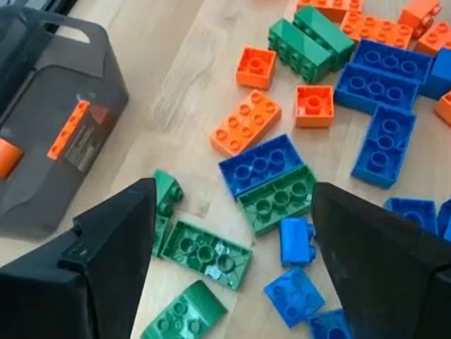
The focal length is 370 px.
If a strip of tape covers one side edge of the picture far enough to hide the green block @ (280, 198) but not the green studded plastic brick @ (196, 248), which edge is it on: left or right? right
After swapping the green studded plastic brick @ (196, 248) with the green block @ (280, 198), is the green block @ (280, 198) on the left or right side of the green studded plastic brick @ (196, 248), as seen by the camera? left
